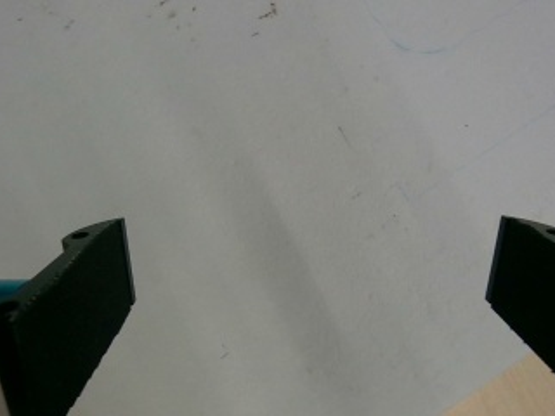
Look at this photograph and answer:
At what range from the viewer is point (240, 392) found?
23.6 centimetres

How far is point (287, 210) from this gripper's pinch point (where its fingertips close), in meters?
0.133

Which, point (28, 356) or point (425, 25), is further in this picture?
point (425, 25)

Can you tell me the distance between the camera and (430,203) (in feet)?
0.827

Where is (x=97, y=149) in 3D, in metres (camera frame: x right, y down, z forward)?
(-0.116, -0.038, 0.241)

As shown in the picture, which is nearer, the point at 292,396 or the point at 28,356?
the point at 28,356

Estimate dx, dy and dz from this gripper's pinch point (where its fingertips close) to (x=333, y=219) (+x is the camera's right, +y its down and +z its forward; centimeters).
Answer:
(3.0, 0.1, 13.5)

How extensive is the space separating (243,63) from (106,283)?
0.201m

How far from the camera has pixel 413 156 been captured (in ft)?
0.832

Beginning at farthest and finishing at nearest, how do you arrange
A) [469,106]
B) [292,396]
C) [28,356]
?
1. [469,106]
2. [292,396]
3. [28,356]

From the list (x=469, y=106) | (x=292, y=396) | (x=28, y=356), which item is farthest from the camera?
(x=469, y=106)

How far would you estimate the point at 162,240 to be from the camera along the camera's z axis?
24.0 cm

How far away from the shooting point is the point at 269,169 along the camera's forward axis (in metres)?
0.247

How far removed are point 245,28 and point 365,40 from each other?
82mm

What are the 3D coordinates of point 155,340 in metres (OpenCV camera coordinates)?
(-0.077, 0.084, 0.235)

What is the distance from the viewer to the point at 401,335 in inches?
9.61

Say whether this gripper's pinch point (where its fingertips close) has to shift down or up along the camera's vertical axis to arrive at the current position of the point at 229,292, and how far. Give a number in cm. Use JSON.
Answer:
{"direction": "down", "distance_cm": 4.7}

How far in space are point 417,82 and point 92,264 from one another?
0.243 meters

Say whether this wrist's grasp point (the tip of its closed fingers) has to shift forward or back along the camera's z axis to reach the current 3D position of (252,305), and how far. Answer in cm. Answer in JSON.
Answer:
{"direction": "forward", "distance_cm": 12.8}

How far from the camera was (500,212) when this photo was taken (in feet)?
0.835

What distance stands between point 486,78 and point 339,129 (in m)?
0.110

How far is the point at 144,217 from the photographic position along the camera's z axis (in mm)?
240

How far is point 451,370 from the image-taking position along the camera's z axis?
0.244 metres

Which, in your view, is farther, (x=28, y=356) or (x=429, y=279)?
(x=429, y=279)

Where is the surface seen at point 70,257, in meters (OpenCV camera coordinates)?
(-0.042, 0.010, 0.074)

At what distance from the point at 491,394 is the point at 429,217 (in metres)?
0.120

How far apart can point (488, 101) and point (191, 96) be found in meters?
0.201
